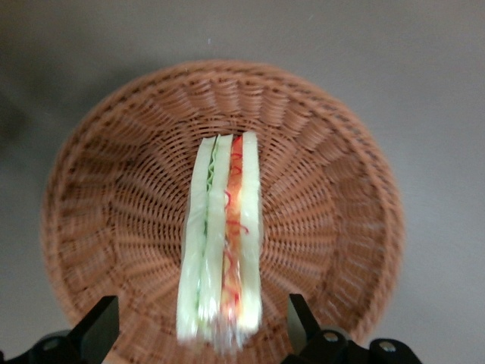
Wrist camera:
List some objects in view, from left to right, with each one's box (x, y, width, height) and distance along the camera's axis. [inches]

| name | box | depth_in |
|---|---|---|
| brown wicker basket | [42, 61, 361, 303] | 10.5 |
| wrapped sandwich | [177, 132, 86, 221] | 7.3 |

